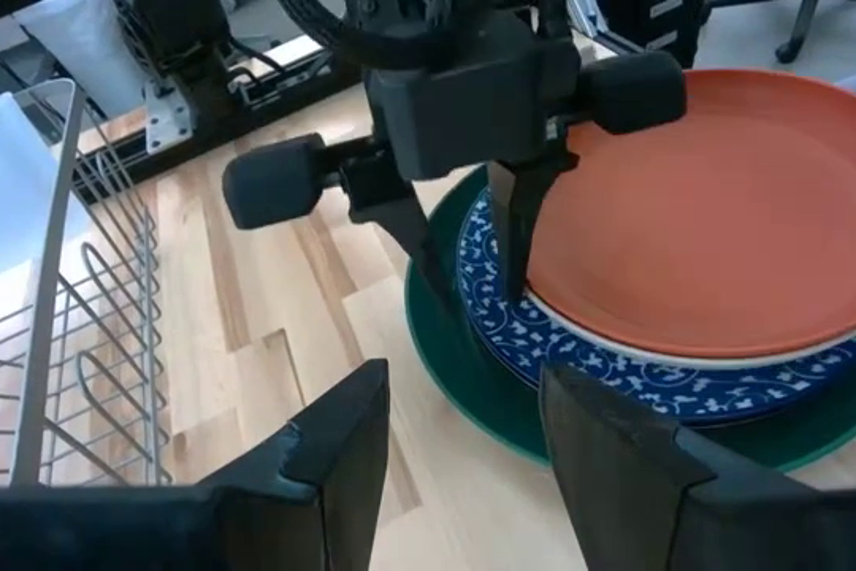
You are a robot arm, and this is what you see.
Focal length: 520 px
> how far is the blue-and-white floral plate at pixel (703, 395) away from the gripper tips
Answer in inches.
about 6.3 in
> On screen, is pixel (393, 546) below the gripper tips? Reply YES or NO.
YES
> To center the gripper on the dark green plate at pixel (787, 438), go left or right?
right
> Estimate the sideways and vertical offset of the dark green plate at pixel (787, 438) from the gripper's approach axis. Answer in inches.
right 5.4 in; down 2.8 in
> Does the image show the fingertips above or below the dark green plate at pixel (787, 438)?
above
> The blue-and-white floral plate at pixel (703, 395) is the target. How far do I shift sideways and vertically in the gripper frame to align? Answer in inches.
right 4.4 in; down 2.5 in
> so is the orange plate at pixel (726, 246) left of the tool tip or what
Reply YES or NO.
NO
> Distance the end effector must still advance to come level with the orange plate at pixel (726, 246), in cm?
about 15.0 cm
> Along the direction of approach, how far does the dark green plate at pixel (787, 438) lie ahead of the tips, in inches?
about 3.0 in
